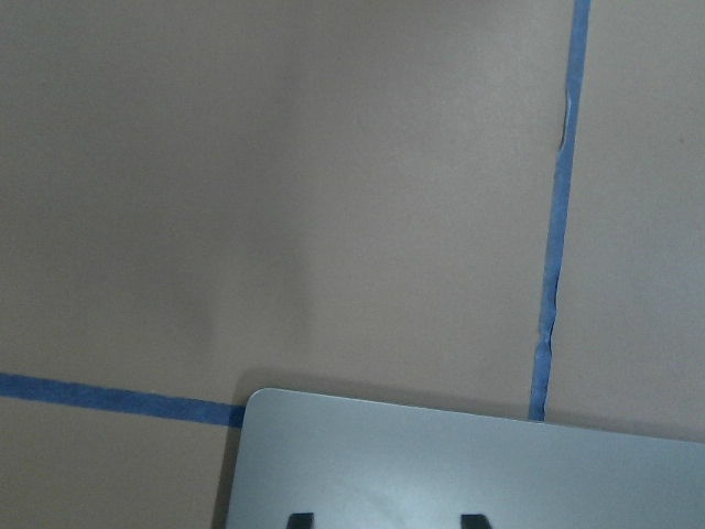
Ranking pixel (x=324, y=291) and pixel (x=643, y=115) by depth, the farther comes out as pixel (x=643, y=115).
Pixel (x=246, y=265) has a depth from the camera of 24.0 cm.
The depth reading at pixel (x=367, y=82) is 25.9 cm.
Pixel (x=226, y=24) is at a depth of 24.6 cm.
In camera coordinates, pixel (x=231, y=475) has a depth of 23.2 cm.
